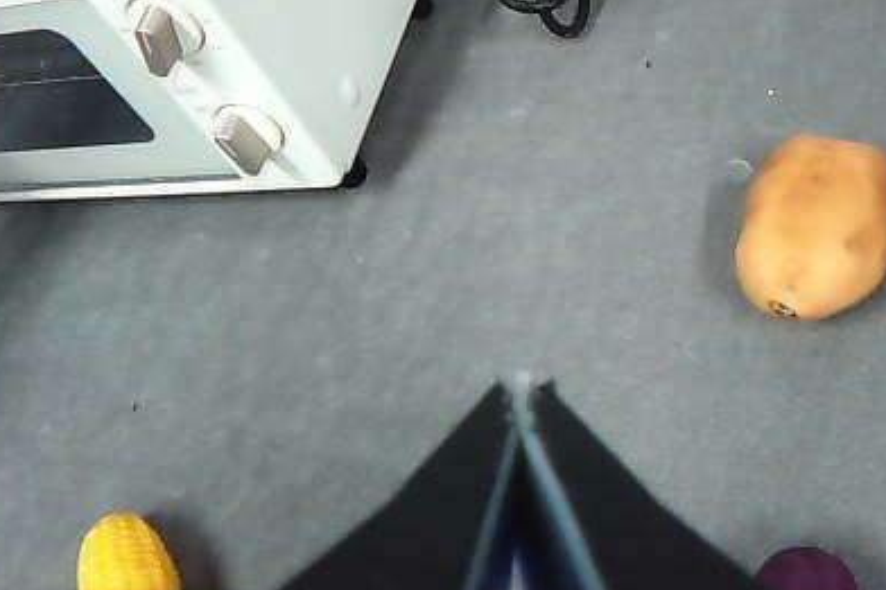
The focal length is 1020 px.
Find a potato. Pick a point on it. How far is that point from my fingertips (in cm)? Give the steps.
Where the fingertips would meet: at (527, 406), depth ~ 13.4 cm
Potato: at (814, 245), depth ~ 41.9 cm
Forward = object depth - fingertip depth = 41.9 - 13.4 = 28.5 cm
Right of the fingertips ~ 11.8 cm
Down from the fingertips ~ -1.1 cm
Distance = sqrt(forward**2 + right**2 + down**2) = sqrt(28.5**2 + 11.8**2 + (-1.1)**2) = 30.9 cm
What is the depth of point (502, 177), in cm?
57.6
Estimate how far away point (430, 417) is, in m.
0.494
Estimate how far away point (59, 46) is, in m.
0.529
